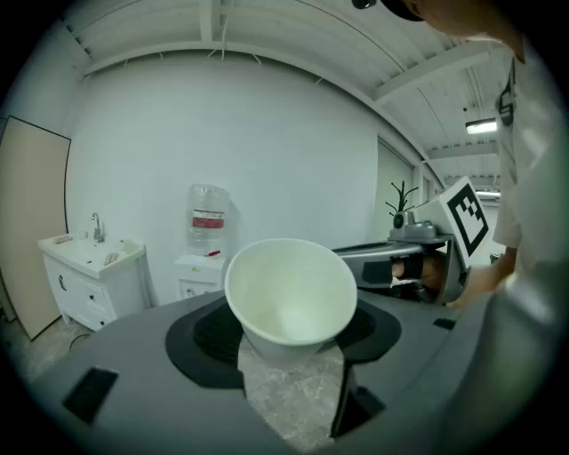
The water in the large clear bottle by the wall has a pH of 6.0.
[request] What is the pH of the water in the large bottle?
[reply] The water in the large bottle has a pH of 6.0.
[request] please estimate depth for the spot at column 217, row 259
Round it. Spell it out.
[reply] Eighty-one centimetres.
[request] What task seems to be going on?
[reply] Handling a cup with a gripper
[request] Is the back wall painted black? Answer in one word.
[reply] No
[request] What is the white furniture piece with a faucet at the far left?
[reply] A sink cabinet
